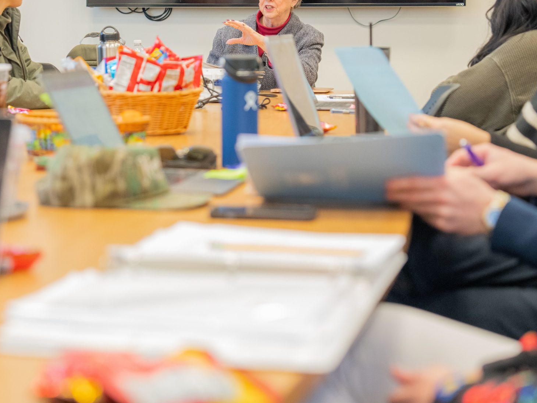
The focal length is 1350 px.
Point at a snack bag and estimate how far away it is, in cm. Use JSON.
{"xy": [153, 385], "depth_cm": 138.9}
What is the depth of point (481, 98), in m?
3.33
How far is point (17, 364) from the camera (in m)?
1.51
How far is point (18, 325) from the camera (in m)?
1.57
